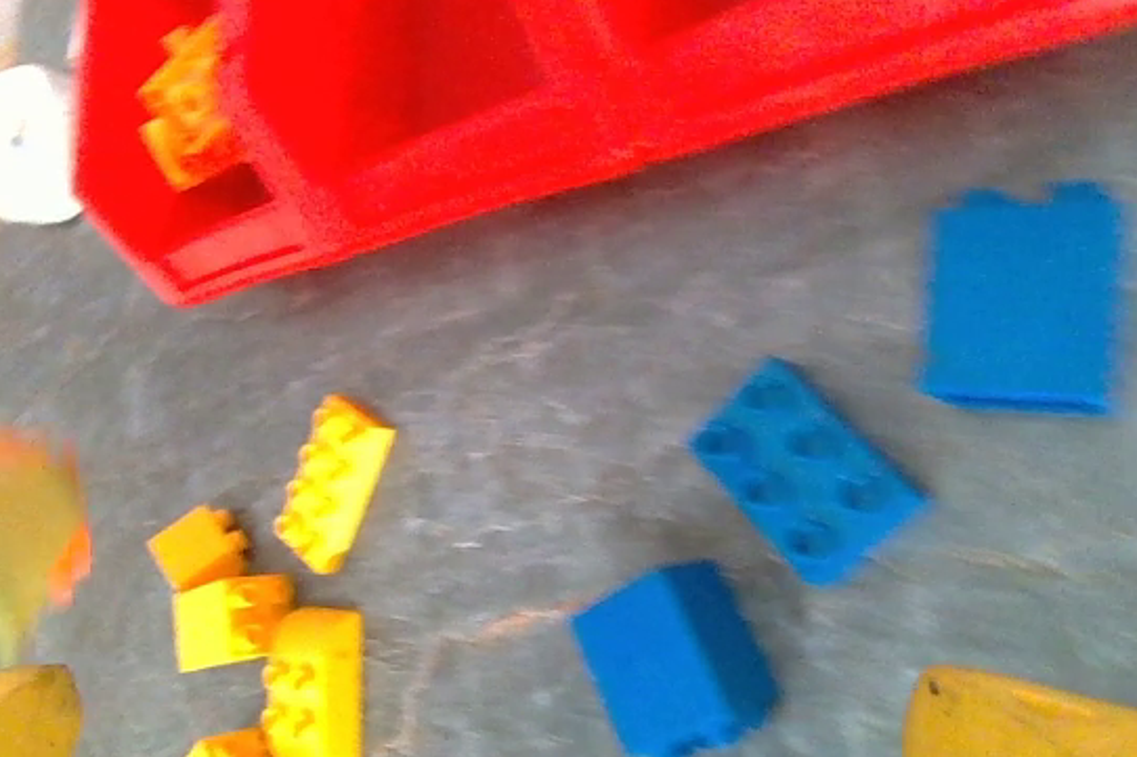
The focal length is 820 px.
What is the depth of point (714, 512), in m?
0.227
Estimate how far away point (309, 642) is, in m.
0.308
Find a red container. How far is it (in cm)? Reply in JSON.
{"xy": [437, 63], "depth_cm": 31.3}
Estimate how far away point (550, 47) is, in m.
0.206
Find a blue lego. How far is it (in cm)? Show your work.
Location: (680, 672)
Edge pixels: (634, 582), (716, 747)
Size in the image = sqrt((716 - 634)**2 + (747 - 582)**2) = 184 px
True size ~ 4.2 cm
Distance = focal length * true size / size in the image = 820 * 4.2 / 184 = 18.7 cm
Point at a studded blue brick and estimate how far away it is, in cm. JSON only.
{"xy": [1024, 273], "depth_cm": 15.8}
